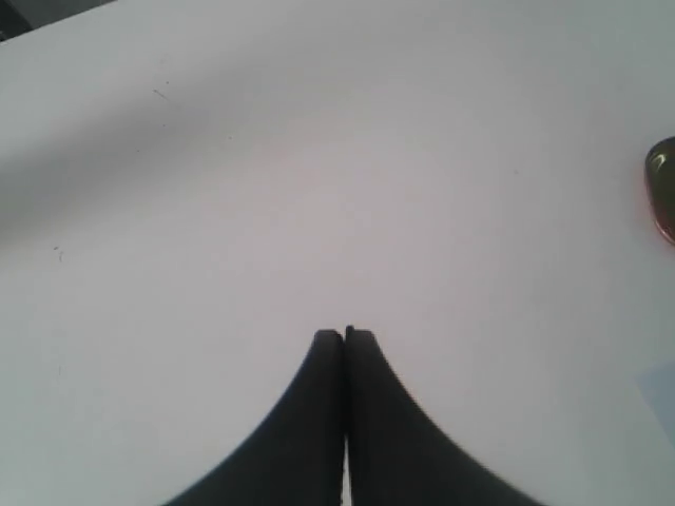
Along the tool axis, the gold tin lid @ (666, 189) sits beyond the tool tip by 228 mm.
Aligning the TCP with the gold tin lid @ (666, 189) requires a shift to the right.
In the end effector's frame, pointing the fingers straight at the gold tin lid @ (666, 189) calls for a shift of 213 mm to the right and 23 mm down.
